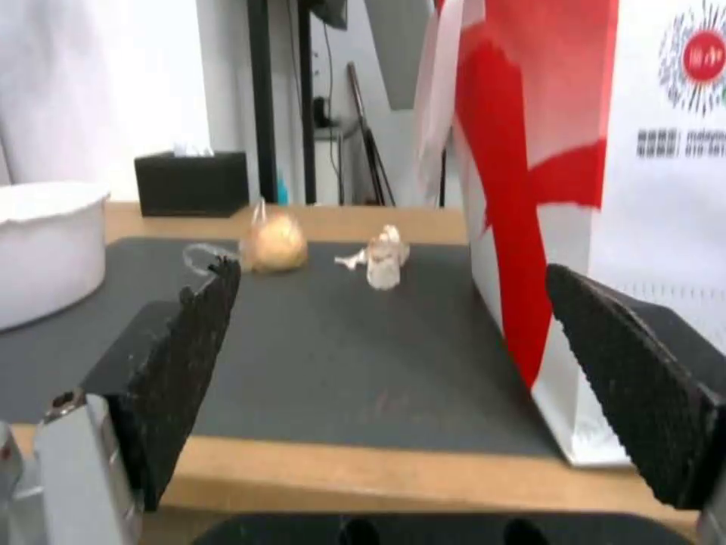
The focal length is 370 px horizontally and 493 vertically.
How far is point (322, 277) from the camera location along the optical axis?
0.523m

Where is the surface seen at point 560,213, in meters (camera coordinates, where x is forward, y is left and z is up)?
(0.240, -0.127, 0.028)

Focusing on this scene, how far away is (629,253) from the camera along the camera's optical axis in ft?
0.745

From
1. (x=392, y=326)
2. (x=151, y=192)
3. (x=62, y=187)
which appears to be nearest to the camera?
(x=392, y=326)

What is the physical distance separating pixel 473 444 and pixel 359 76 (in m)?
2.951

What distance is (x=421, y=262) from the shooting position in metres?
0.566

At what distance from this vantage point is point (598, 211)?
225 mm

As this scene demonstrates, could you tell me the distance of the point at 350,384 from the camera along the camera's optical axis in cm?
33.4

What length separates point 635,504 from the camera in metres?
0.243

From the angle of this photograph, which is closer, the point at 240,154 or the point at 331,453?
the point at 331,453

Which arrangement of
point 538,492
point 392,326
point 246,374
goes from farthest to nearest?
point 392,326 → point 246,374 → point 538,492

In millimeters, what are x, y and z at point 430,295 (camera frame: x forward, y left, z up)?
(473, -84, -24)

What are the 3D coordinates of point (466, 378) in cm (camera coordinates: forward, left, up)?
(34.2, -9.4, -7.5)

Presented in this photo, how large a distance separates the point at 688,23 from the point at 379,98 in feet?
9.616

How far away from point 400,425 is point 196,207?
66.4cm

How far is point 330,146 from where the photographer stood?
6.428 feet

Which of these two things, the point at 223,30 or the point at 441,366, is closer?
the point at 441,366

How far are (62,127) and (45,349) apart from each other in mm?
759

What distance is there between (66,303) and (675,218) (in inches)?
22.96

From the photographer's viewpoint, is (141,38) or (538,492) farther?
(141,38)

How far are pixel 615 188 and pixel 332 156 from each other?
5.998 feet

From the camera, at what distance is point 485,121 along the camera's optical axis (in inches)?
11.38

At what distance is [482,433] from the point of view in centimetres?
29.1
